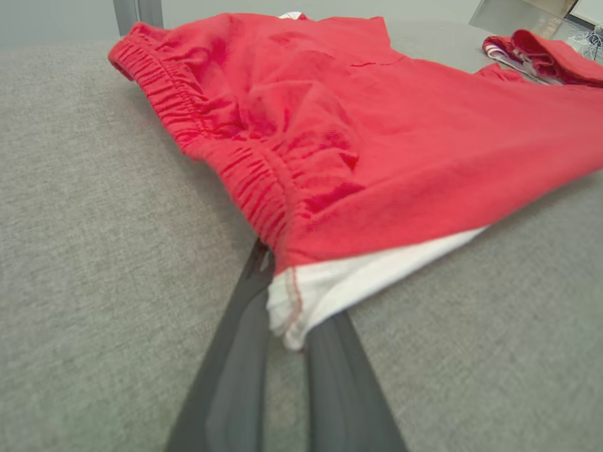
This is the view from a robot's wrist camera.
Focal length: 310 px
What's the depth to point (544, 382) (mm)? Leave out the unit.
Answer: 127
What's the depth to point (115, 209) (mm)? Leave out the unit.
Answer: 123
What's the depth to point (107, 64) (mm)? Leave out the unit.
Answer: 199
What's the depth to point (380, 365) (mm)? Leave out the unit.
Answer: 112
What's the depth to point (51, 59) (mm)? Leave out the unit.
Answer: 194
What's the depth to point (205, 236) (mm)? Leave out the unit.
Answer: 125
